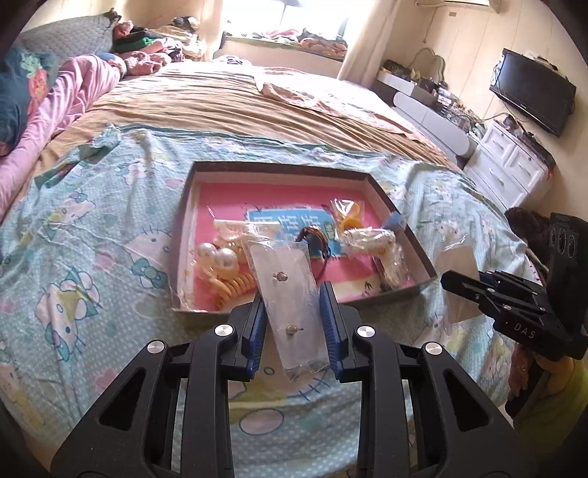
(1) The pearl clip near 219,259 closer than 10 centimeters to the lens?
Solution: Nope.
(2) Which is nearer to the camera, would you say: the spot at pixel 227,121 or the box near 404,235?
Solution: The box near 404,235.
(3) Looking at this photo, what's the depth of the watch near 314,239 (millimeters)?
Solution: 265 millimeters.
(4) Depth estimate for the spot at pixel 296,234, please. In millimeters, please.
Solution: 290 millimeters.
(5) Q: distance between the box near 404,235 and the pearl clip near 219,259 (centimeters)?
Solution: 26.1 centimeters.
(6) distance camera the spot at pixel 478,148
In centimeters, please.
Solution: 112.5 centimeters.
